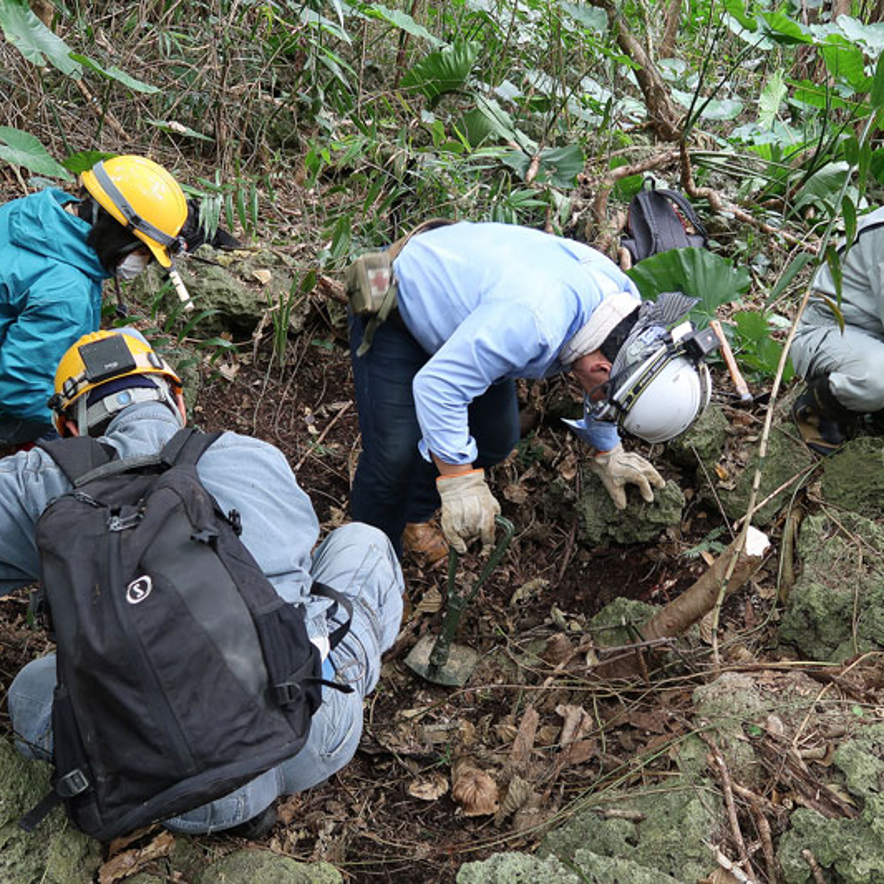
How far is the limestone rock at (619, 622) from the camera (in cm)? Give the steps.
Opposite edges: (588, 629), (658, 609)
Physical size ≈ 27.0 cm
Apparent size = sqrt((658 - 588)^2 + (629 - 609)^2) = 73 px
Focal length ≈ 820 px
Distance = focal length * physical size / apparent size = 820 * 27.0 / 73 = 303.3 cm
